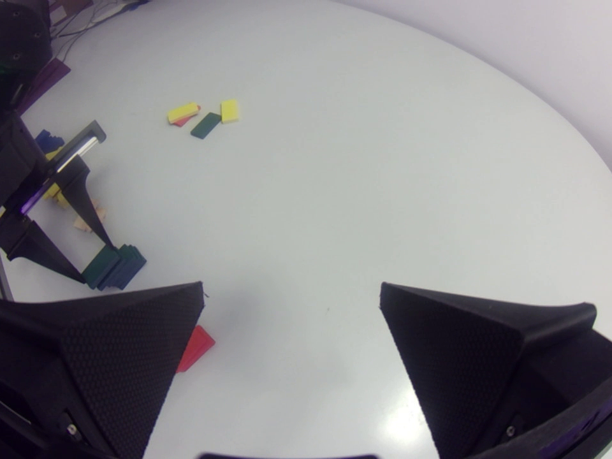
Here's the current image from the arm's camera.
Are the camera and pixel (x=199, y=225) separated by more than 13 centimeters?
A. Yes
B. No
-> A. Yes
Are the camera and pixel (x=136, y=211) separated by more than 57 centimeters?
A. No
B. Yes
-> A. No
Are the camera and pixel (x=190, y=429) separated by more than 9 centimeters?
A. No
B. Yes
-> B. Yes
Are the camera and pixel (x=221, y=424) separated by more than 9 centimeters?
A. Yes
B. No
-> A. Yes
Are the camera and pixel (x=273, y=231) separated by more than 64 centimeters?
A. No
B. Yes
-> A. No
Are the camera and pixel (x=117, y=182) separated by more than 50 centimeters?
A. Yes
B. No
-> B. No
